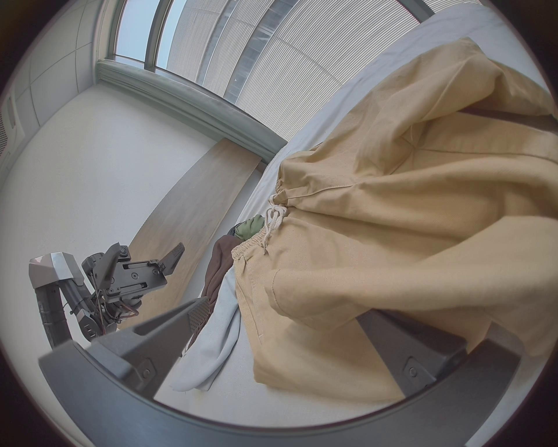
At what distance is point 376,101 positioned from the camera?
0.402 ft

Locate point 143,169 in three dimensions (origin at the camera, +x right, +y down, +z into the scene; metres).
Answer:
(-0.952, -0.382, 0.803)

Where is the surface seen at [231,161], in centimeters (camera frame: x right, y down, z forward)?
(-37.0, -49.0, 111.7)

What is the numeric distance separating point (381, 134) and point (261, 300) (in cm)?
22.2

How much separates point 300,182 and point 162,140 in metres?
1.373

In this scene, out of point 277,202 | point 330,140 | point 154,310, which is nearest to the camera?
point 330,140

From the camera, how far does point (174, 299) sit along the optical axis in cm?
62.8

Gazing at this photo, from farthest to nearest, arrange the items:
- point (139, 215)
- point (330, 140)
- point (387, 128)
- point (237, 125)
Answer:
point (237, 125) > point (139, 215) > point (330, 140) > point (387, 128)

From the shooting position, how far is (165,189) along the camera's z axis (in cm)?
85.2

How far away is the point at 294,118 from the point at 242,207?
0.735 m

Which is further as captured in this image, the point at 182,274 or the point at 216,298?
the point at 182,274

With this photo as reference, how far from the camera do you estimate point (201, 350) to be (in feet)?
0.713

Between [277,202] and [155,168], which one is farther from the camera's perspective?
[155,168]

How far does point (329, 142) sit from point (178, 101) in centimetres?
146.2

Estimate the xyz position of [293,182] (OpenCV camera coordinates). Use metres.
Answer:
(0.022, -0.062, 0.222)

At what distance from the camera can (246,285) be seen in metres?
0.233

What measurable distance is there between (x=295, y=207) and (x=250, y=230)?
170mm

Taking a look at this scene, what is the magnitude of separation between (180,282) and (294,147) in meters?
0.880

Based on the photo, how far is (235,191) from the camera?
1.038 m

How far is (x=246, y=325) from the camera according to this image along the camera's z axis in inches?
6.98

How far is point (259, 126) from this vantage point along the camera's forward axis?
1011mm

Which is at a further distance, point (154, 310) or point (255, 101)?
point (255, 101)

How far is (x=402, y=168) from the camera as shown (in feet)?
0.248
